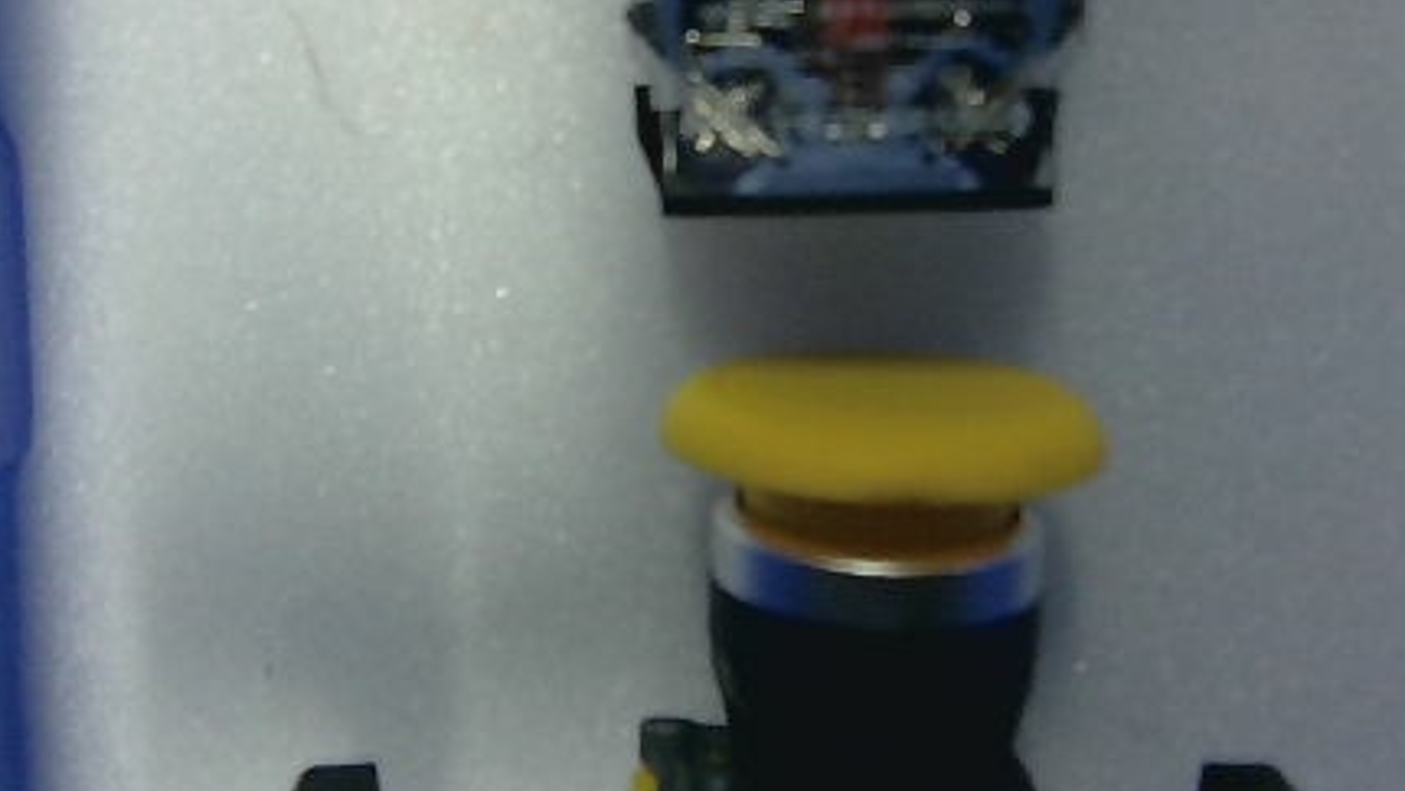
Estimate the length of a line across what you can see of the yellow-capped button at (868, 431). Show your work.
Actual size ≈ 4.2 cm
Edges: (664, 431), (1102, 431)
Size in pixels = 1102 − 664 = 438 px
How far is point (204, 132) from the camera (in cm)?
15.2
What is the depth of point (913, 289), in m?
0.15
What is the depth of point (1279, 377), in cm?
15.4
